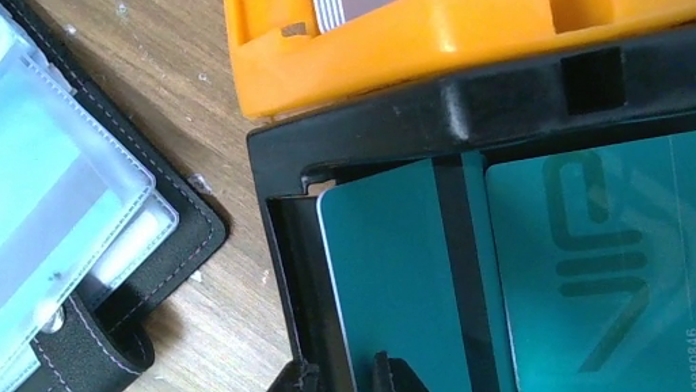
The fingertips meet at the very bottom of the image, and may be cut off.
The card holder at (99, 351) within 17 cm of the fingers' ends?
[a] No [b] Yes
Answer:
[b] Yes
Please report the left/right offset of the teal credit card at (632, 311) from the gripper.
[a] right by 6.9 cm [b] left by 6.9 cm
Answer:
[a] right by 6.9 cm
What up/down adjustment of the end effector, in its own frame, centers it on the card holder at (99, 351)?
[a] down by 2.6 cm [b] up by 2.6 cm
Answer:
[a] down by 2.6 cm
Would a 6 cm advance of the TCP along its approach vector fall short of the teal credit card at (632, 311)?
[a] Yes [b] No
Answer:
[b] No
